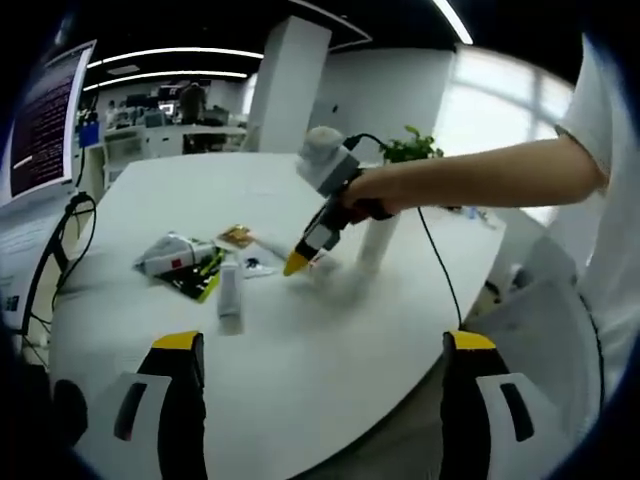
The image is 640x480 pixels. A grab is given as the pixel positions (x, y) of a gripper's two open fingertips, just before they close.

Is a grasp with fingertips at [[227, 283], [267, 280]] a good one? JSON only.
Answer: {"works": false, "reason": "finger_hits_object"}

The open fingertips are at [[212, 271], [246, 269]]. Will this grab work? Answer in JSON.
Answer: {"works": true}

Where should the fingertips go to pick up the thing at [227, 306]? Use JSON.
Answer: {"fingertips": [[214, 281], [246, 281]]}

